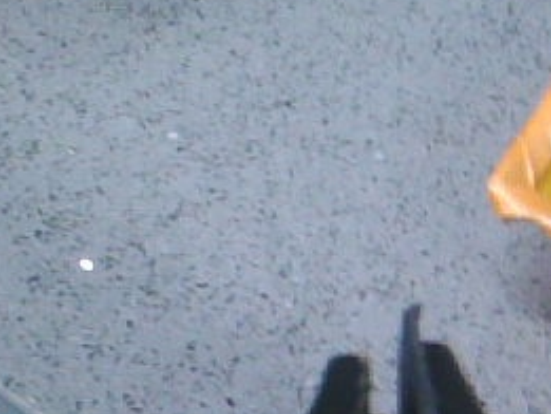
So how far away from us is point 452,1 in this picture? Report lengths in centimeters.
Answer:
43.8 centimeters from the camera.
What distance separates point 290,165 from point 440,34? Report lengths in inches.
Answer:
The distance is about 3.6 inches.
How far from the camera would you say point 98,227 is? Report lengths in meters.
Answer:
0.382 meters or so.
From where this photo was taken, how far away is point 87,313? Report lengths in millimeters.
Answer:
361 millimeters, roughly.
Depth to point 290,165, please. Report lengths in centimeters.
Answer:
The depth is 39.3 centimeters.
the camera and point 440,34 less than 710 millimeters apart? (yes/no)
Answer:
yes
